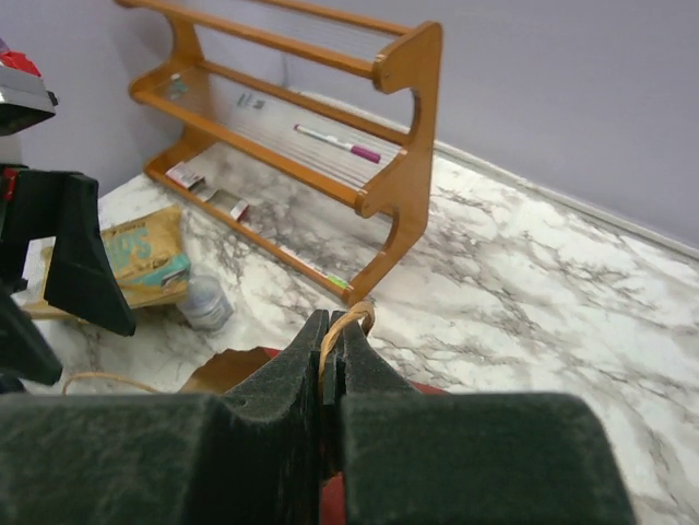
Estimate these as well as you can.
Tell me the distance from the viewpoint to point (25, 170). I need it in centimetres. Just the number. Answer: 27.5
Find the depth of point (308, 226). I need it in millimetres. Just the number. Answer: 689
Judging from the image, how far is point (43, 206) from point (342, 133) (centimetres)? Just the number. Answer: 36.3
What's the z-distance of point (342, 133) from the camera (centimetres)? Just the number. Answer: 56.7
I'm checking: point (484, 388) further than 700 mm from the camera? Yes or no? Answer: no
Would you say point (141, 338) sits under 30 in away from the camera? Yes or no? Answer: yes
